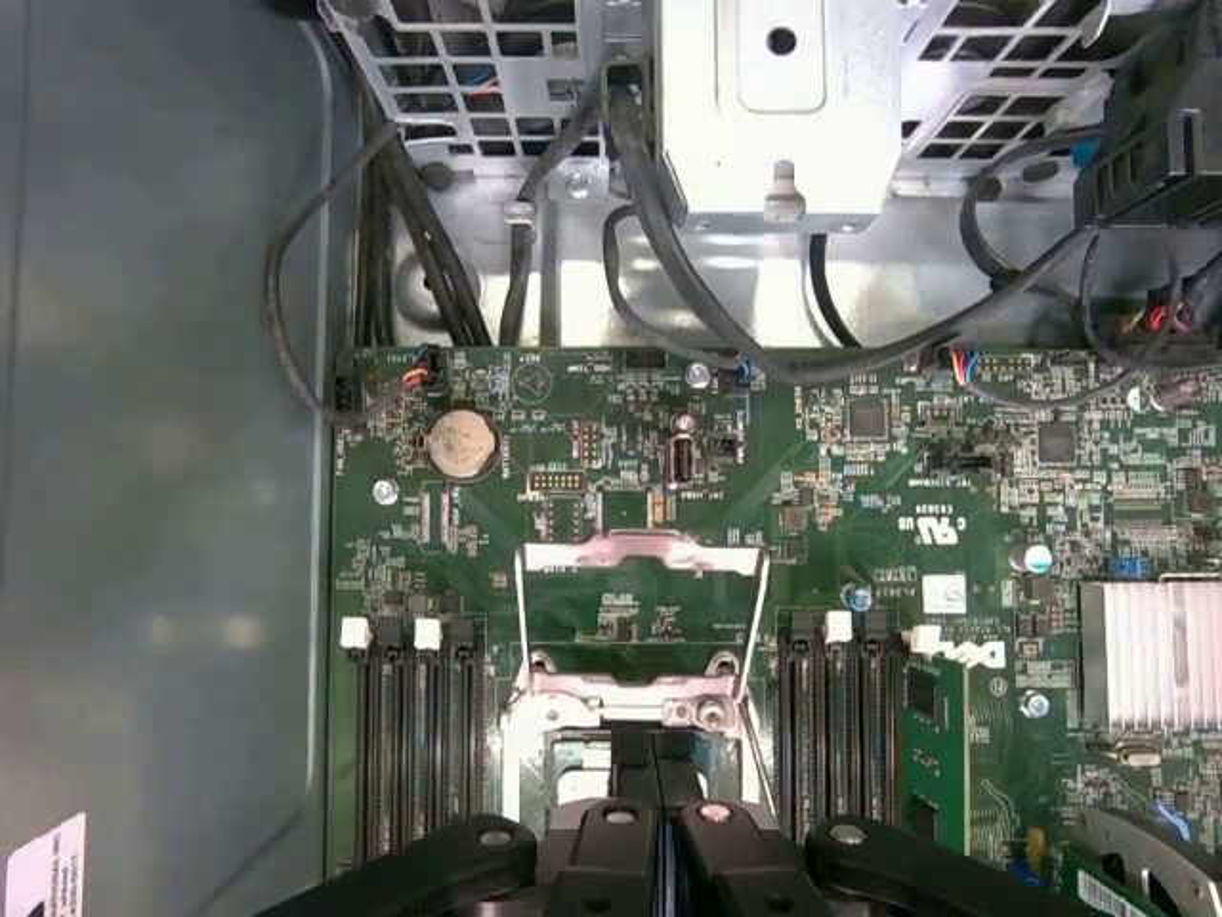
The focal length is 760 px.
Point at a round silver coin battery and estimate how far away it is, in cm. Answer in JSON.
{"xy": [461, 446], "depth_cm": 22.4}
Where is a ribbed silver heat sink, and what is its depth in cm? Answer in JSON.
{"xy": [1150, 656], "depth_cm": 21.6}
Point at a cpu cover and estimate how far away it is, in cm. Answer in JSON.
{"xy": [640, 545], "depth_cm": 22.5}
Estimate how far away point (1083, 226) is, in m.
0.188
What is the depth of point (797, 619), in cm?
21.7
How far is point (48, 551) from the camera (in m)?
0.116
